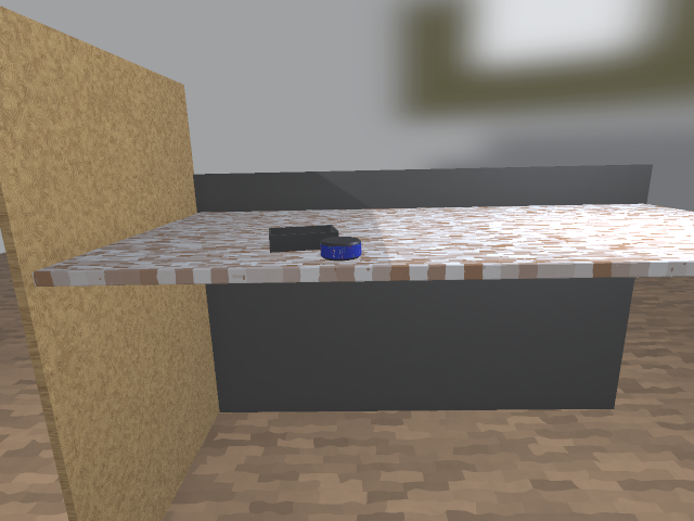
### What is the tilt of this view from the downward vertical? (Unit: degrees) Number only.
76

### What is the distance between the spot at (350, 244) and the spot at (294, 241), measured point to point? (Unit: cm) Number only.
15.6

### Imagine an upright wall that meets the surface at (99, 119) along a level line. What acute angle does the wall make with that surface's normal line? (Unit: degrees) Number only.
90

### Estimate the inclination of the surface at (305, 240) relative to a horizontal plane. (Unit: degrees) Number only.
90

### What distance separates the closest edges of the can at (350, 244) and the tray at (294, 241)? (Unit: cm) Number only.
3.5

